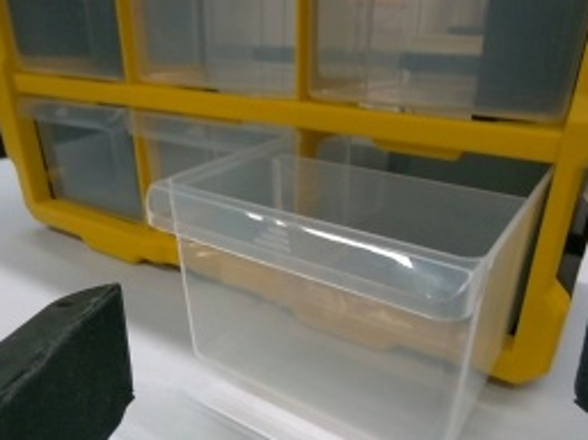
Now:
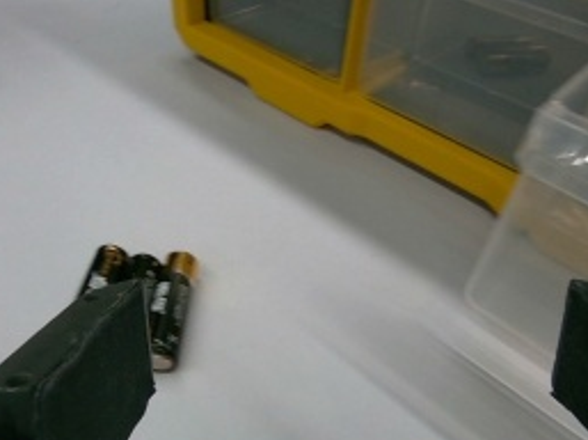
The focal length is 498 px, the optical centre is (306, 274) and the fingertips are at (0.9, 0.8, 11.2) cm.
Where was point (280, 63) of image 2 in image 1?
[104, 219]
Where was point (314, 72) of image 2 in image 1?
[132, 222]
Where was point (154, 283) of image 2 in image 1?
out of view
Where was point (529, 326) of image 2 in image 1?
[260, 372]
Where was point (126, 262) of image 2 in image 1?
out of view
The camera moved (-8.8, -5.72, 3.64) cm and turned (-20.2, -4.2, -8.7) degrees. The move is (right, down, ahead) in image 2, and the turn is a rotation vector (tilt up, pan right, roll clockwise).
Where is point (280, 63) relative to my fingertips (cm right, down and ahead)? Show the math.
Match in image 1: (104, 219)
Lens distortion: small
With the camera's turn undone = (104, 219) rotated by (20.2, 4.2, 8.7) degrees = (150, -1)
Parallax in x = 150 - 280 = -130 px
Pixels from centre = 150 - 306 = -156 px
Depth = (focal length · move right - pixels from centre · move ahead) / parallax = (498 · (-8.8) - (-156) · 3.64) / (-130) = (-4382.4 - (-567.84)) / (-130) = -3814.56 / (-130) = 29.3 cm
Right of the camera = (x - centre x) · depth / focal length = (280 - 306) · 29.3 / 498 = -1.5 cm
Down from the camera = (y - centre y) · depth / focal length = (63 - 274) · 29.3 / 498 = -12.4 cm
From the fingertips = (right, down, depth) - fingertips = (-1.5, -12.4, 29.3) - (0.9, 0.8, 11.2) = (-2.4, -13.2, 18.1) cm
If I closed now, would that point be between the fingertips? no
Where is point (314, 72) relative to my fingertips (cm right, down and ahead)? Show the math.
Match in image 1: (132, 222)
Lens distortion: small
With the camera's turn undone = (132, 222) rotated by (20.2, 4.2, 8.7) degrees = (179, 7)
Parallax in x = 179 - 314 = -135 px
Pixels from centre = 179 - 306 = -127 px
Depth = (focal length · move right - pixels from centre · move ahead) / parallax = (498 · (-8.8) - (-127) · 3.64) / (-135) = (-4382.4 - (-462.28)) / (-135) = -3920.12 / (-135) = 29.0 cm
Right of the camera = (x - centre x) · depth / focal length = (314 - 306) · 29.0 / 498 = 0.5 cm
Down from the camera = (y - centre y) · depth / focal length = (72 - 274) · 29.0 / 498 = -11.8 cm
From the fingertips = (right, down, depth) - fingertips = (0.5, -11.8, 29.0) - (0.9, 0.8, 11.2) = (-0.4, -12.6, 17.8) cm
If I closed now, would that point be between the fingertips? no
